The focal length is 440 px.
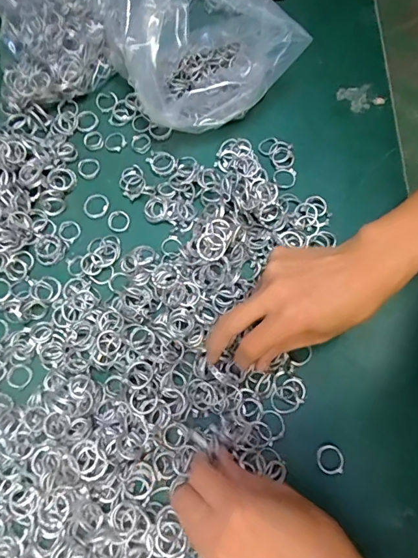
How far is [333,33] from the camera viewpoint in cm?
45.5

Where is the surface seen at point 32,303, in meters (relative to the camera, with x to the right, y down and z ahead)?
(-0.151, 0.021, 0.386)

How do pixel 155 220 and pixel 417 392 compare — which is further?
pixel 155 220

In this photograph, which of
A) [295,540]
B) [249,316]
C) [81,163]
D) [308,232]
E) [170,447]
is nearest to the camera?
[295,540]

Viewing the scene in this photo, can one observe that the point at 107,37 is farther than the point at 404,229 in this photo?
Yes

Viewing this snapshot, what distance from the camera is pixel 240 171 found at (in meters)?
0.415

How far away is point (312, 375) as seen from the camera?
14.17 inches

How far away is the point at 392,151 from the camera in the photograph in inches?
16.46

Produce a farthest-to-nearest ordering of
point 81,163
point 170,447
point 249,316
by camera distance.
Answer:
point 81,163
point 170,447
point 249,316

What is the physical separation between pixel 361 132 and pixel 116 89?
25.2 centimetres

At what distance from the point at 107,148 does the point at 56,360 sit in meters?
0.210

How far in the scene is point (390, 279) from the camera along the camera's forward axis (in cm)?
29.7

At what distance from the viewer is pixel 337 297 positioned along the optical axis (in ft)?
0.939

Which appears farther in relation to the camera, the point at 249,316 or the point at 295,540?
the point at 249,316

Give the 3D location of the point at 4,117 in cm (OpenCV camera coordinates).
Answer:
(-20.9, -16.4, 45.2)

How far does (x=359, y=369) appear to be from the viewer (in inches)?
14.16

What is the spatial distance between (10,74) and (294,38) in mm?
275

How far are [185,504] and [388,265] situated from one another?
204mm

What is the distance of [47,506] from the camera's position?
0.342 meters

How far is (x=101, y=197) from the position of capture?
42.3cm

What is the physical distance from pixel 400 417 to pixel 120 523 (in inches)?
8.73

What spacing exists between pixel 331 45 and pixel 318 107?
0.078 metres

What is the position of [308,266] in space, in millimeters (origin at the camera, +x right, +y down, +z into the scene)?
(68, -8, 301)
